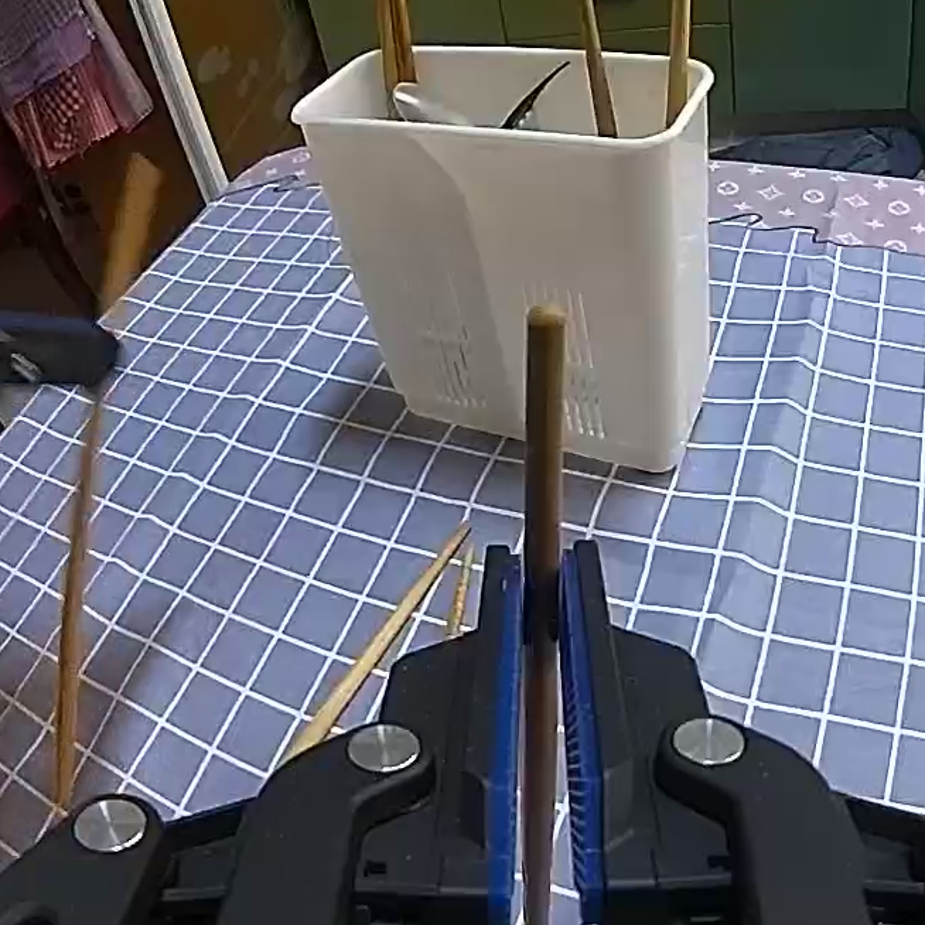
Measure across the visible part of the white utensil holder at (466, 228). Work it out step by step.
Physical span ~ 16.0 cm
Edge pixels: (502, 47), (502, 433)
Apparent span = 433 - 47 = 386 px
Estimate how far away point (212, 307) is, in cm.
50.0
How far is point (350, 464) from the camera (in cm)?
38.8
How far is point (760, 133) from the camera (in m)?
1.869
